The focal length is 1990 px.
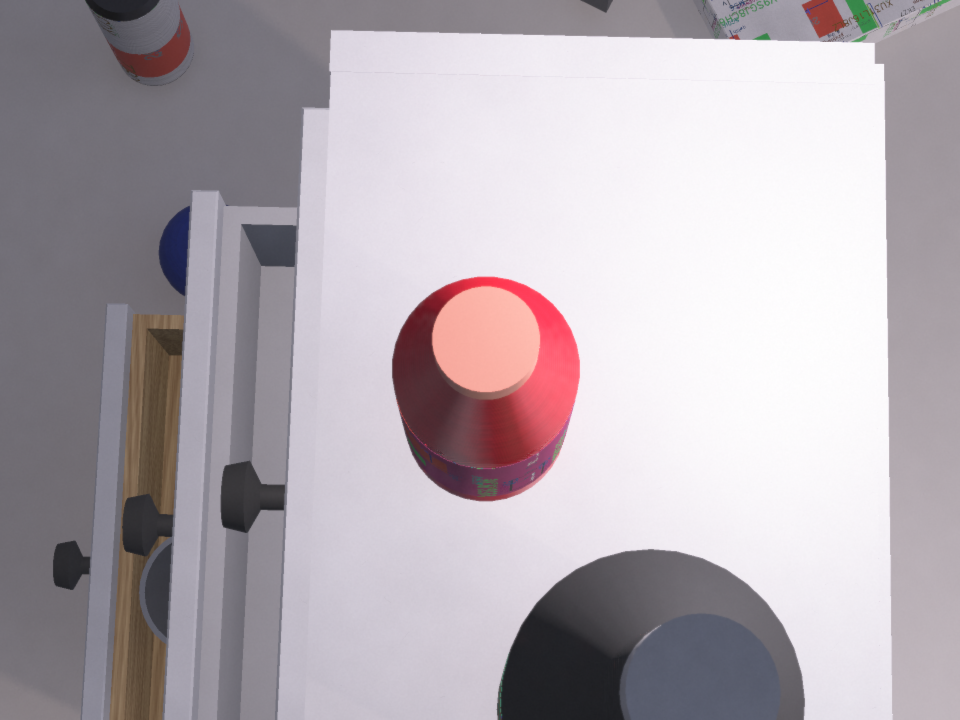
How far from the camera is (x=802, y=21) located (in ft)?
4.376

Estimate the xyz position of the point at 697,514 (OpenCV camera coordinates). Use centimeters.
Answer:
(7.6, 5.4, 69.3)

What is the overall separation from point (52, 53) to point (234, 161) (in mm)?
149

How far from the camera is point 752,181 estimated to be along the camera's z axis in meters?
0.715

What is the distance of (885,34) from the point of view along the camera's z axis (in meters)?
1.357

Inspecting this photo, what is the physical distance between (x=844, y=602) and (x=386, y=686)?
161mm

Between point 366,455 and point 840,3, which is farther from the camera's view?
point 840,3

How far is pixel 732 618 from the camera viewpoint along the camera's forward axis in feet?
1.548

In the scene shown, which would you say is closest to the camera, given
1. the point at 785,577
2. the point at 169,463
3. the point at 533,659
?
the point at 533,659

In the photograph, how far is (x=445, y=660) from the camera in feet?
2.243

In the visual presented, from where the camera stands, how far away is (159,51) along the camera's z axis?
4.267ft

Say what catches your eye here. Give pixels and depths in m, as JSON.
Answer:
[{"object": "bottle", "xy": [485, 386], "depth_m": 0.551}]

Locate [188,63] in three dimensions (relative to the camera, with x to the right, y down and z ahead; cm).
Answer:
(-19.9, -20.2, 135.7)

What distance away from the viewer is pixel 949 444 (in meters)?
1.317

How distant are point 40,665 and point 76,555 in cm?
21.1

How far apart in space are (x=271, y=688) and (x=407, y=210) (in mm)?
296

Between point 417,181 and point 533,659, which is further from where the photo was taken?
point 417,181

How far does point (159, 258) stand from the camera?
1300 mm
